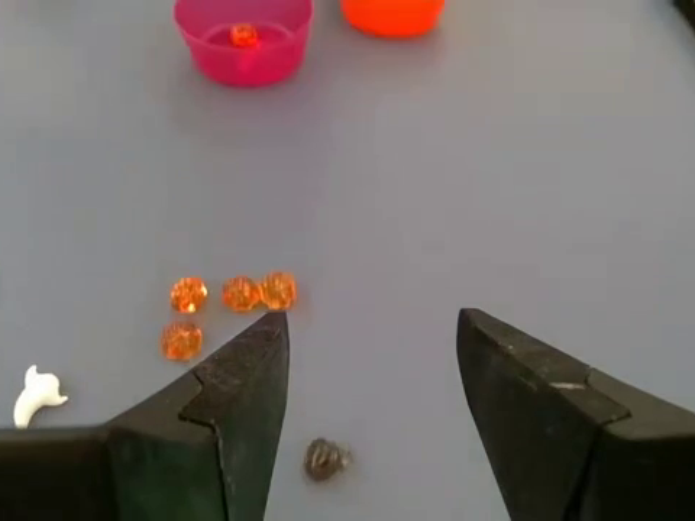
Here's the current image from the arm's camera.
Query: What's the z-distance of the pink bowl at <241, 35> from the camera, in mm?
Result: The pink bowl at <241, 35> sits about 422 millimetres away.
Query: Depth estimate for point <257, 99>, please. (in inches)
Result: Roughly 15.4 inches from the viewpoint.
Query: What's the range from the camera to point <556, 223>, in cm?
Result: It's 34.4 centimetres away.
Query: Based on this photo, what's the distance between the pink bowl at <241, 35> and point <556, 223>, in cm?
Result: 31.3 centimetres or so.
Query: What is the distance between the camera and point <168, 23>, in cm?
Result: Somewhere near 43.8 centimetres.
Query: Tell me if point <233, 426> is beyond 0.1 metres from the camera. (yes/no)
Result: no
